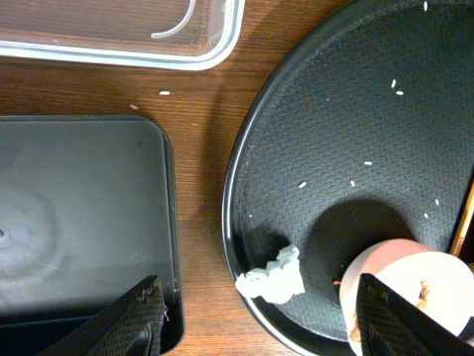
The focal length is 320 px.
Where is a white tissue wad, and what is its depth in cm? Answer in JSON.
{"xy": [274, 283], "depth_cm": 26.0}
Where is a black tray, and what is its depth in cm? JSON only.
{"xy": [331, 120], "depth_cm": 25.2}
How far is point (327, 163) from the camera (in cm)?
26.4
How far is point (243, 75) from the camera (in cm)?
23.5
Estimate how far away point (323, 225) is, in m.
0.28
